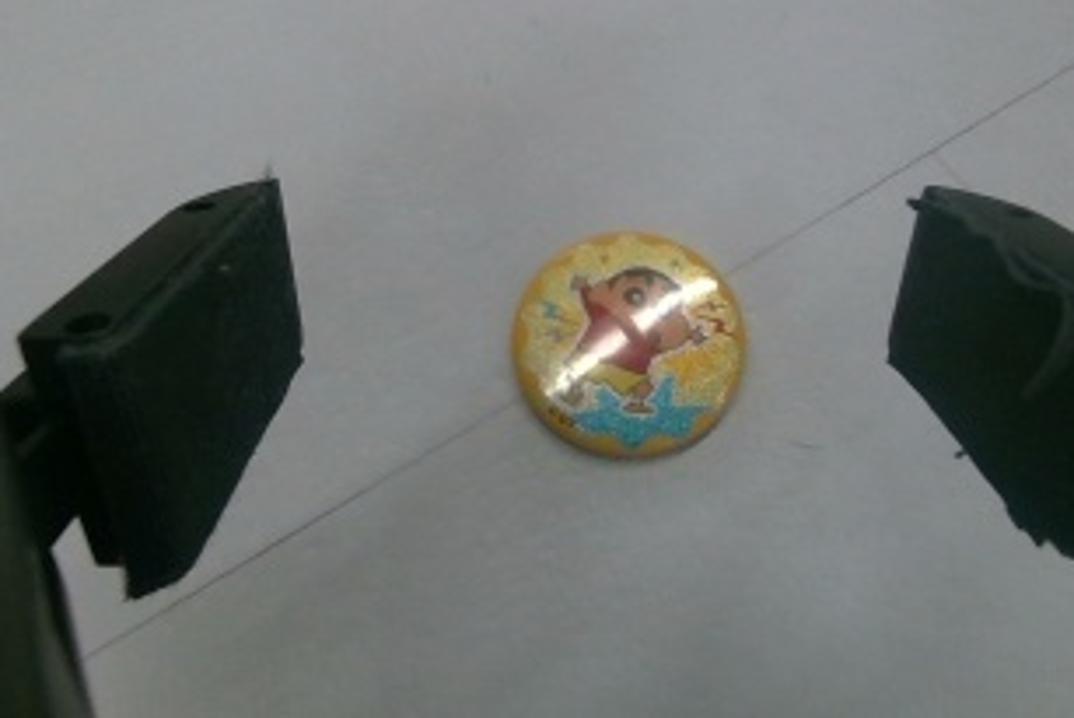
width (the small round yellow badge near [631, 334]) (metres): 0.042
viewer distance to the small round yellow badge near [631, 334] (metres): 0.141
